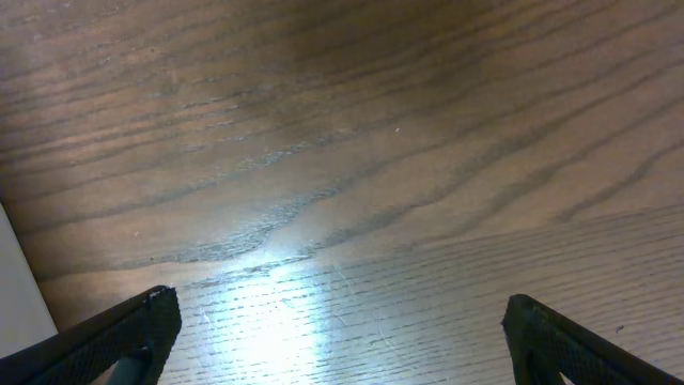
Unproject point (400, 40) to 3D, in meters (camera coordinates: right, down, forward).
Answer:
(0.028, -0.068, 0.155)

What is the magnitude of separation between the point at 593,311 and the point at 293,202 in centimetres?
16.6

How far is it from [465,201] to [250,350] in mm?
138

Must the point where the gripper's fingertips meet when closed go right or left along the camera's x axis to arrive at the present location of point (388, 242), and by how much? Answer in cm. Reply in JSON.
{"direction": "right", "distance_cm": 2.5}

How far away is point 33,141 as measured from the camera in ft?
0.55

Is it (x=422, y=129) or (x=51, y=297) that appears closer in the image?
(x=422, y=129)

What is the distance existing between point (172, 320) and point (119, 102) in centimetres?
11.7

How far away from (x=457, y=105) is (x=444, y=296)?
9.7 cm

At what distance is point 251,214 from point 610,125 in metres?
0.18

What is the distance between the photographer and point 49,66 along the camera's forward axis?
160 millimetres

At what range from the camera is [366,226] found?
0.17 metres

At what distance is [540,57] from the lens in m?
0.16

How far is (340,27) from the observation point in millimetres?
155

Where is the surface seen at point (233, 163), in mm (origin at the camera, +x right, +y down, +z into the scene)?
(-51, -14, 168)

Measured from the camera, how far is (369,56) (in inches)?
6.19

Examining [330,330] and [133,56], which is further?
[330,330]

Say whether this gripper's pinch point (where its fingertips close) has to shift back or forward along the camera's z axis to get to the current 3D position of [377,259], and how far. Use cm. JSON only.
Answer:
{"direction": "forward", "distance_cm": 8.2}

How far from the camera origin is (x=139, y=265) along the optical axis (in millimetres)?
180

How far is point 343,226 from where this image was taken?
173mm

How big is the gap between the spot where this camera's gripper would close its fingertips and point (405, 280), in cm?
9.1

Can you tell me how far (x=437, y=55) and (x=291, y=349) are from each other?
16.6 cm

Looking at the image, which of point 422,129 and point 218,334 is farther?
point 218,334

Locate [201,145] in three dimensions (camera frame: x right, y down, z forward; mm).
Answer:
(-66, -22, 166)

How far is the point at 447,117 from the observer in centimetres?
16.2

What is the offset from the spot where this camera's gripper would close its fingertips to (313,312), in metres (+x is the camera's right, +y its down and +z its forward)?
(-0.013, 0.029, 0.088)
